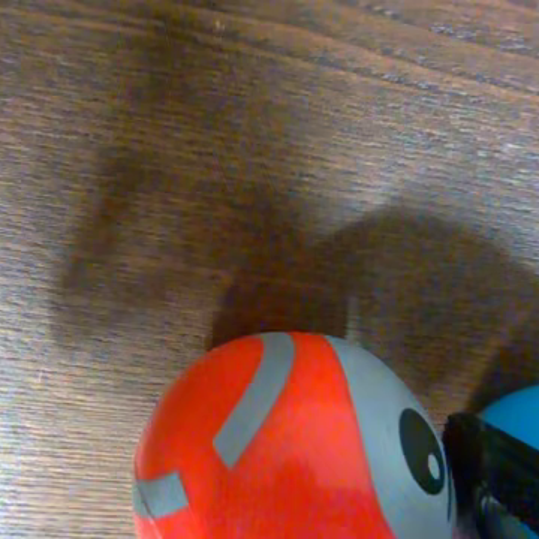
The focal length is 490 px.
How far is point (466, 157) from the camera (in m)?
0.103
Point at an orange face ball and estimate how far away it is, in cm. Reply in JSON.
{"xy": [291, 449], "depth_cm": 7.5}
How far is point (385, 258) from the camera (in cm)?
11.0
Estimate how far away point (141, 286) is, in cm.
11.0
